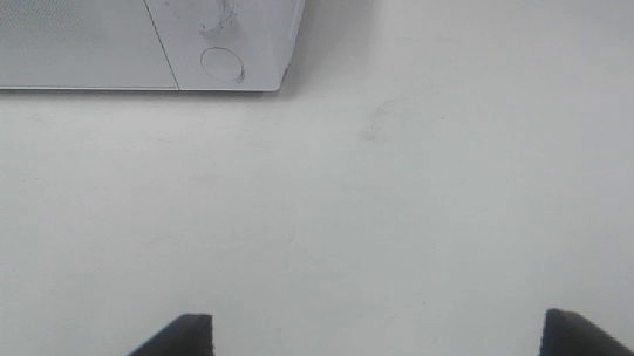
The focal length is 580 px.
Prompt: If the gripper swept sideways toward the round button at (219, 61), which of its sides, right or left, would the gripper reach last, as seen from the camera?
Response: left

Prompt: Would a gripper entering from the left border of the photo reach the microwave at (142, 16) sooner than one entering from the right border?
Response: yes

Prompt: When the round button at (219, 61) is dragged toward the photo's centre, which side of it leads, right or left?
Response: right

